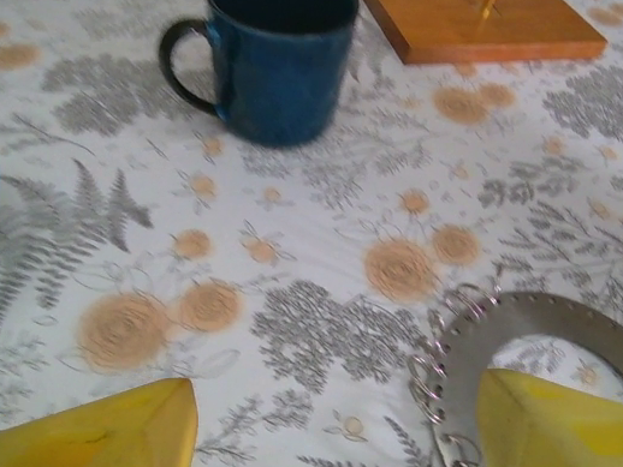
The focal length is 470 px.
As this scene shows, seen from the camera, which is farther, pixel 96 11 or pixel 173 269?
pixel 96 11

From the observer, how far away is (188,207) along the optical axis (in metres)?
0.275

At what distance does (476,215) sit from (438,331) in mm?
92

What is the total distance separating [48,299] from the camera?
23.1cm

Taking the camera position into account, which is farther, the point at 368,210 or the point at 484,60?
the point at 484,60

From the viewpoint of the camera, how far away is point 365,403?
8.59 inches

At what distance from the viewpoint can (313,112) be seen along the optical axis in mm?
293

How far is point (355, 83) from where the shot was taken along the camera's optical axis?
0.368 m

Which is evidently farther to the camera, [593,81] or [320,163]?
[593,81]

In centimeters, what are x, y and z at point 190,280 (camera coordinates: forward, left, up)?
(24.6, 6.3, -2.4)

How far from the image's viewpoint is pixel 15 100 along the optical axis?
1.022ft

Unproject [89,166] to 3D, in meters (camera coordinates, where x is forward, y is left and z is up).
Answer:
(0.285, 0.134, 0.041)

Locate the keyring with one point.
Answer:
(475, 349)

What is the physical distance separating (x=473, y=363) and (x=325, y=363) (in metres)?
0.076

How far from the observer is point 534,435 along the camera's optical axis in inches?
2.70

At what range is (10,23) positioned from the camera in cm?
36.1

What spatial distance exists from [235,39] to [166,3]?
0.666 ft

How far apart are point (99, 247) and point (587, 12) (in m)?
0.553
